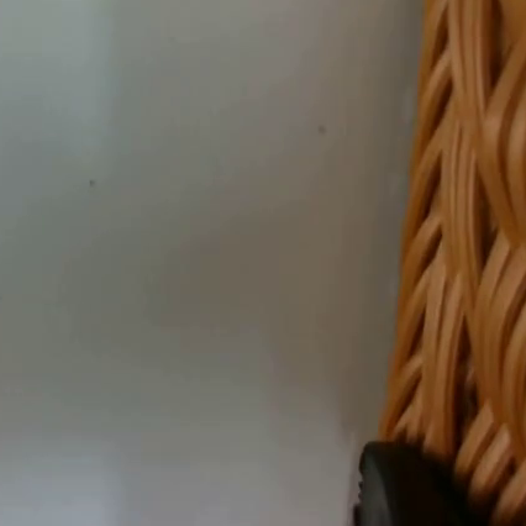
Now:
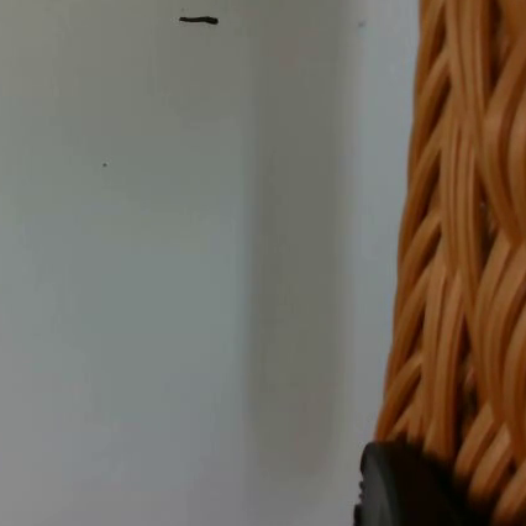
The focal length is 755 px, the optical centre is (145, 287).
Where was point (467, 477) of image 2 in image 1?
on the gripper
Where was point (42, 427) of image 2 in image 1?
out of view
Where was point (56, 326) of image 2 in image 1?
out of view
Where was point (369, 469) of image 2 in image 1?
on the gripper
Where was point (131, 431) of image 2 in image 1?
out of view
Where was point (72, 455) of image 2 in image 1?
out of view
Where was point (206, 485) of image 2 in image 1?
out of view
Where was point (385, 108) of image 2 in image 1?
out of view
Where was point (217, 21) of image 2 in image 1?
out of view
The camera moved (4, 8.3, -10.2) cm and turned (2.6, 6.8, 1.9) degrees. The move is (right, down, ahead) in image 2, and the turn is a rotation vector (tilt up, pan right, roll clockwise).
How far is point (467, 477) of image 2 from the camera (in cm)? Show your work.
Match in image 1: it moves with the camera, so can't triangulate
Estimated depth ≈ 11.3 cm
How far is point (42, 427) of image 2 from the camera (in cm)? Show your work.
Match in image 1: out of view, so can't triangulate
Estimated depth ≈ 27.2 cm
